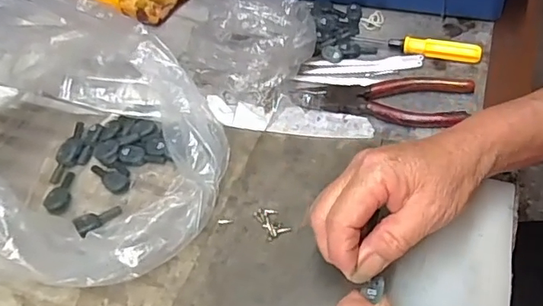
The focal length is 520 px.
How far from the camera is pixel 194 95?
1.354 feet

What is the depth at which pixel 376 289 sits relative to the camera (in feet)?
0.97

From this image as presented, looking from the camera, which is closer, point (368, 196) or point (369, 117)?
point (368, 196)

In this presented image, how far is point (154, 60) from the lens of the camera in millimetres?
413

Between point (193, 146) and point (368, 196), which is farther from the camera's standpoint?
point (193, 146)

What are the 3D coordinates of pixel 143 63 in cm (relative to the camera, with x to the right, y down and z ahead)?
(-9.1, -6.8, 41.6)

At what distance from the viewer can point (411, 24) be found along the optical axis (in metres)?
0.47

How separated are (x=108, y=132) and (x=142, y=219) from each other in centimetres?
10.8

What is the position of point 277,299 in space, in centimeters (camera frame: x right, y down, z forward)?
(0.7, 9.5, 34.9)

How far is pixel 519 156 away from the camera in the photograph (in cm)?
30.5

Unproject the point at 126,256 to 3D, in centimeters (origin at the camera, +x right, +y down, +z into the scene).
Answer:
(-8.5, 6.3, 35.3)

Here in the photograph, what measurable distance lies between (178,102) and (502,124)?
0.24m

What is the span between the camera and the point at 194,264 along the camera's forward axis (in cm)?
37.9

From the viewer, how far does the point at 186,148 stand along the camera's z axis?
404 mm

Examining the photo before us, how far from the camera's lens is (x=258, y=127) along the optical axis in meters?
0.44

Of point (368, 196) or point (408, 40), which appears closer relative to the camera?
point (368, 196)

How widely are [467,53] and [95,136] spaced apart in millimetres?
314

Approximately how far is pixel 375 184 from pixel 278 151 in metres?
0.15

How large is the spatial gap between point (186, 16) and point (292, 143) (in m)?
0.20

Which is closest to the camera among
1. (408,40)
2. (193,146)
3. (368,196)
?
(368,196)

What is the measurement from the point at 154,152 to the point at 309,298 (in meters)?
0.17

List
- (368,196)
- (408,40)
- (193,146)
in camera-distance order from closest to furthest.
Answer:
1. (368,196)
2. (193,146)
3. (408,40)

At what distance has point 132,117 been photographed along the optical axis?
1.473 ft
